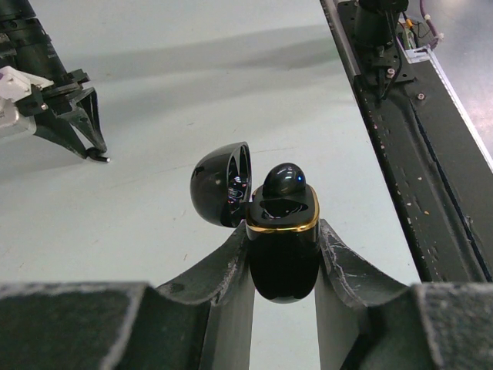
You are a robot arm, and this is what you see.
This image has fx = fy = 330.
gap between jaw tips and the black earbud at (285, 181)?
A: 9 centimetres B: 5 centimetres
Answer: B: 5 centimetres
